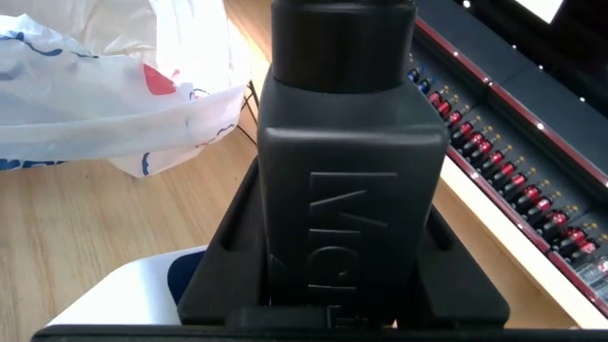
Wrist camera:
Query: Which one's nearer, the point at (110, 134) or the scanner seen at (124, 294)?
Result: The scanner seen at (124, 294), it seems.
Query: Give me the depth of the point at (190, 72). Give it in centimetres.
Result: About 26 cm.
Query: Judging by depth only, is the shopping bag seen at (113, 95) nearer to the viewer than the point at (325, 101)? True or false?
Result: False
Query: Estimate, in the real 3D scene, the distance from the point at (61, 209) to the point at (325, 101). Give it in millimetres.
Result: Close to 165 mm.
